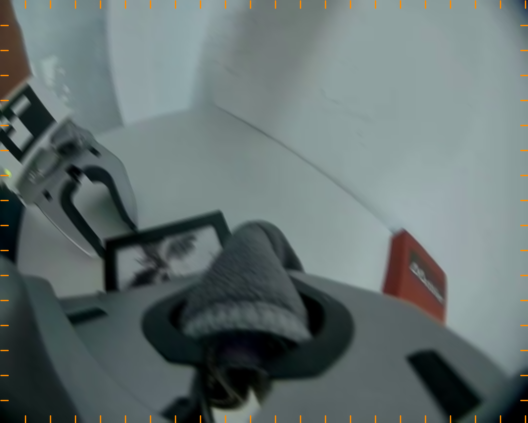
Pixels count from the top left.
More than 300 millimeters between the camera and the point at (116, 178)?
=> No
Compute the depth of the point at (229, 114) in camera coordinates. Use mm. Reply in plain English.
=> Roughly 409 millimeters from the viewpoint.
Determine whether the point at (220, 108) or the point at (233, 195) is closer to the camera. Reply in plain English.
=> The point at (233, 195), by the look of it.
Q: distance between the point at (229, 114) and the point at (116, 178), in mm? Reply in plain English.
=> Looks like 405 millimeters.
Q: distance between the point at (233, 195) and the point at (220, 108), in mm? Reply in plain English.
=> Roughly 399 millimeters.
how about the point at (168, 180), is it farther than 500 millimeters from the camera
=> No
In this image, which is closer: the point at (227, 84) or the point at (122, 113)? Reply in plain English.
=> That's the point at (227, 84).
